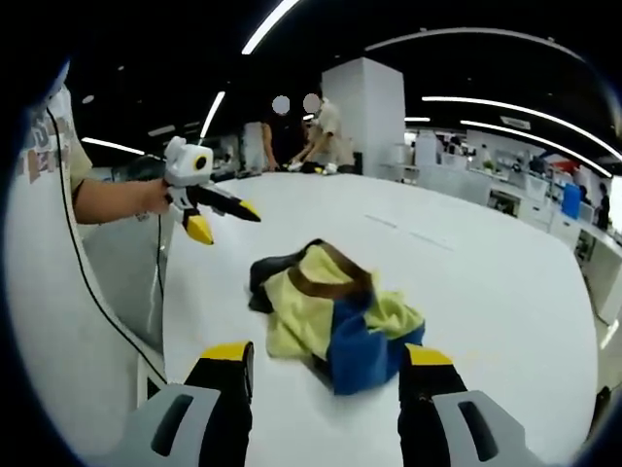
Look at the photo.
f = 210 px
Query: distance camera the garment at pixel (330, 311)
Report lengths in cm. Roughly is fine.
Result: 22 cm
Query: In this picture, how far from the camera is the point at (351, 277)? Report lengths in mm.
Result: 239 mm
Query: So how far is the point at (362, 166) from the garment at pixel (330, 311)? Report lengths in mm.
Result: 2974 mm
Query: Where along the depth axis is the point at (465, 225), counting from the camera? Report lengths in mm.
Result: 512 mm
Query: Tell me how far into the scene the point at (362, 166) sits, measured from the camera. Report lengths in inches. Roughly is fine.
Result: 112 in
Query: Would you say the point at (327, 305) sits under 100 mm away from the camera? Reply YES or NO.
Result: NO
